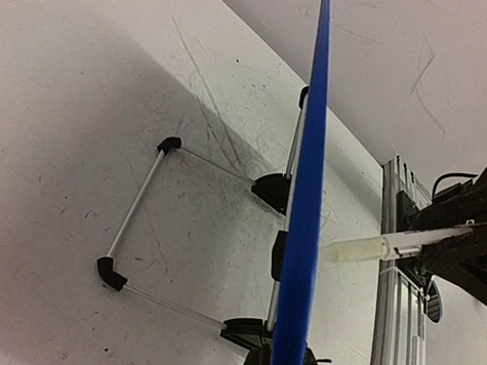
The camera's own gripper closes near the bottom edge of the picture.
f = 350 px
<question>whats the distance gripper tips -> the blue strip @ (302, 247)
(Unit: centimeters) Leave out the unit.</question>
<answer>5.1</answer>
